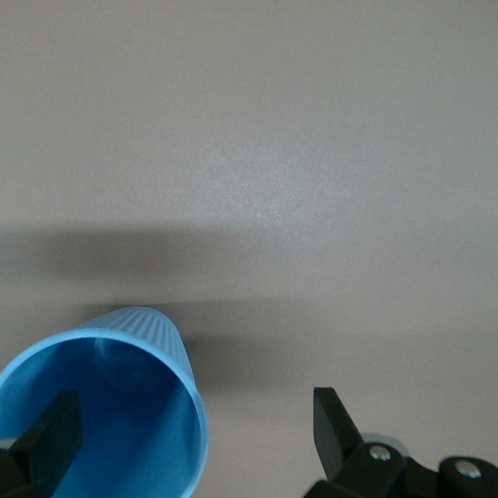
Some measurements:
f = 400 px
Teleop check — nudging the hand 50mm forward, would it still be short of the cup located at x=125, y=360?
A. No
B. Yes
B

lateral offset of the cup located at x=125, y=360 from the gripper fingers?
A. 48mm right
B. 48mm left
B

